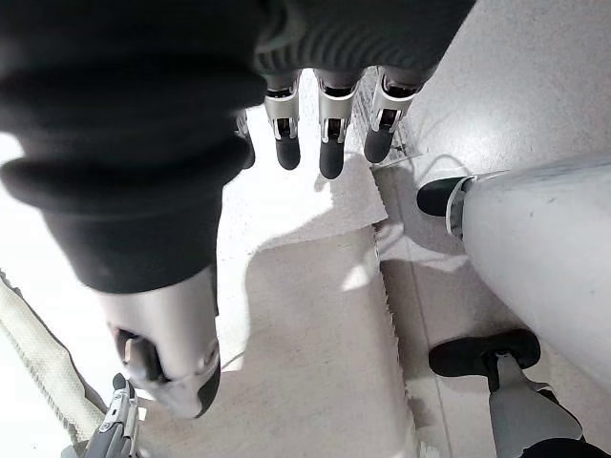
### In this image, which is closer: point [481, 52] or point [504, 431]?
Point [504, 431]

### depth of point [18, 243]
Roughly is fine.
13 inches

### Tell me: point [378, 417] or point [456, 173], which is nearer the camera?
Point [378, 417]

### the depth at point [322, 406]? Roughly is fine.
16 inches

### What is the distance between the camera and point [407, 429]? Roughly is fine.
18 inches

